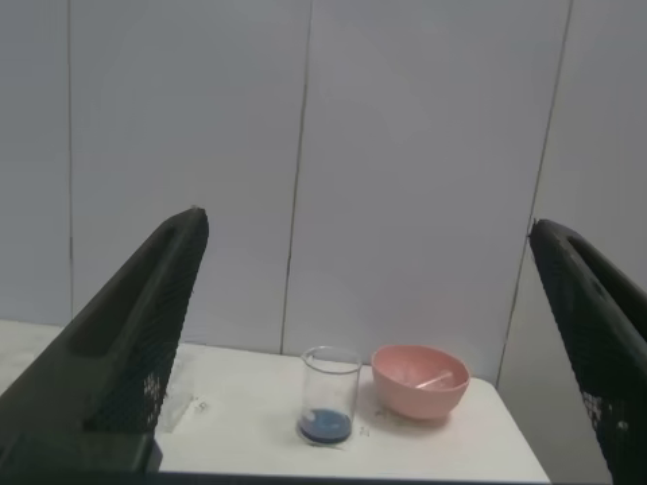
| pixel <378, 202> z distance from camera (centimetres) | 74.4 |
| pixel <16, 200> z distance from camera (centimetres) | 79.6 |
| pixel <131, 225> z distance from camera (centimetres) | 78.8 |
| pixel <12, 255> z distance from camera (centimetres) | 81.8 |
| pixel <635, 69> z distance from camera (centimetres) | 66.9 |
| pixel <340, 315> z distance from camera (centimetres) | 78.9 |
